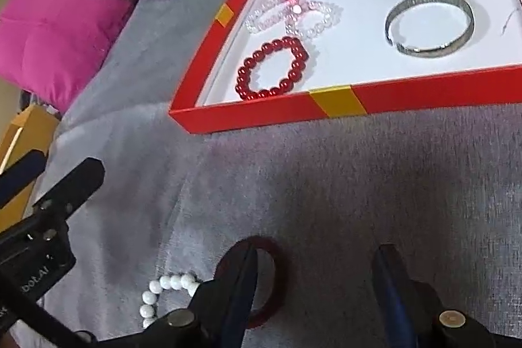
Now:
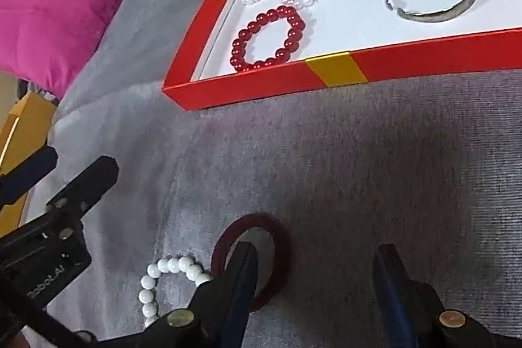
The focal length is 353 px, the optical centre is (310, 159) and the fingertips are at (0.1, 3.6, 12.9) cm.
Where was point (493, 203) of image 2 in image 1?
[482, 230]
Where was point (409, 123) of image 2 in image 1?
[405, 154]
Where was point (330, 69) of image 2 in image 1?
[331, 101]
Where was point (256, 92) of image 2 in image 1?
[260, 119]
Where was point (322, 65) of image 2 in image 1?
[324, 97]
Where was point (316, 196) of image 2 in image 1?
[316, 221]
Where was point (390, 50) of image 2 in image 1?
[389, 85]
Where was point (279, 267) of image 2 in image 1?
[278, 288]
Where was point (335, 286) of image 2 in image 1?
[333, 304]
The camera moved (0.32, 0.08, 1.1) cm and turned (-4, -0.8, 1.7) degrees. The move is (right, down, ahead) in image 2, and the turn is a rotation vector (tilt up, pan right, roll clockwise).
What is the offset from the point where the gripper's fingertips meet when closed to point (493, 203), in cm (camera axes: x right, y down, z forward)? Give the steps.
In image 1: (482, 230)
Lens distortion: too large to triangulate
Estimated depth ≈ 13.5 cm
Right of the camera ≈ 7.8 cm
Down from the camera ≈ 1.9 cm
From the fingertips = (right, down, depth) - fingertips = (7.8, 1.9, 13.5) - (0.1, 3.6, 12.9) = (7.7, -1.7, 0.6) cm
Would closing now pinch that exact spot? no
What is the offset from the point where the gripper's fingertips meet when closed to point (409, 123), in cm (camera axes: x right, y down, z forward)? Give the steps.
In image 1: (405, 154)
Lens distortion: small
Corrected for the turn = (405, 154) rotated by (4, 0.8, -1.7) degrees = (410, 126)
Shift in y = 126 - 123 = 3 px, too small to triangulate
Estimated depth ≈ 17.1 cm
Right of the camera = (x - centre x) × depth / focal length = (409 - 310) × 17.1 / 353 = 4.8 cm
Down from the camera = (y - centre y) × depth / focal length = (123 - 159) × 17.1 / 353 = -1.7 cm
From the fingertips = (right, down, depth) - fingertips = (4.8, -1.7, 17.1) - (0.1, 3.6, 12.9) = (4.7, -5.3, 4.2) cm
Would closing now pinch that exact spot? no
